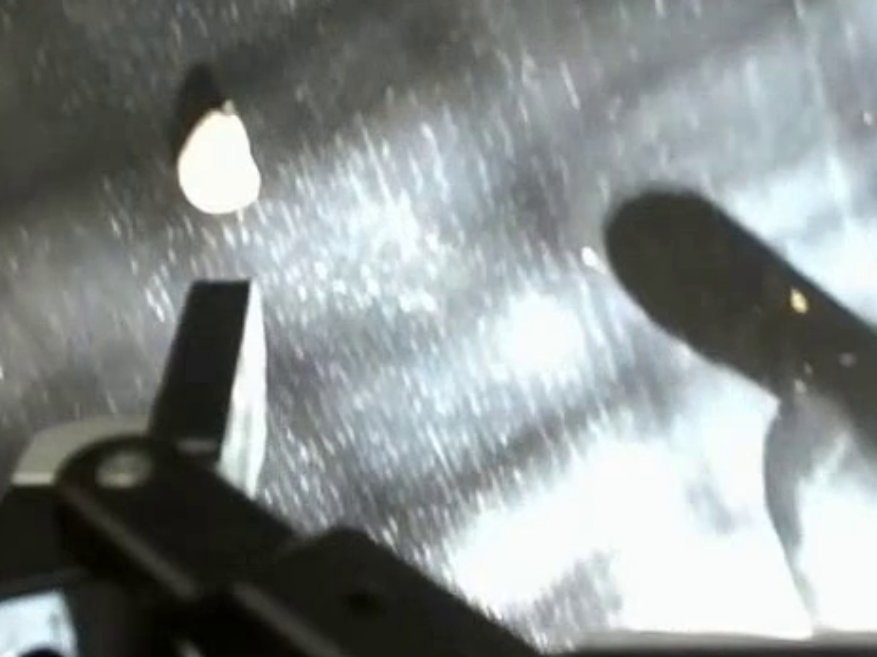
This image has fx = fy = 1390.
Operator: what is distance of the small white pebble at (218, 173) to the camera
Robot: 21.1 cm
